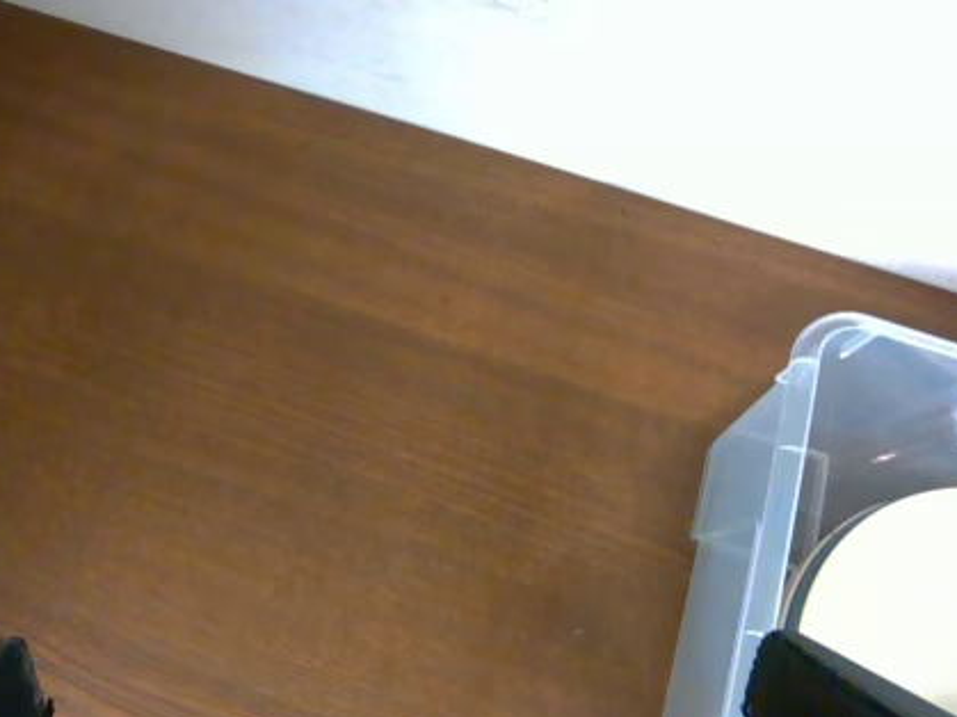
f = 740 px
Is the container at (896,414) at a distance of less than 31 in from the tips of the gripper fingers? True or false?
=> true
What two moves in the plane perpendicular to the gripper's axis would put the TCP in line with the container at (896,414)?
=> right: 10.0 in; down: 3.8 in
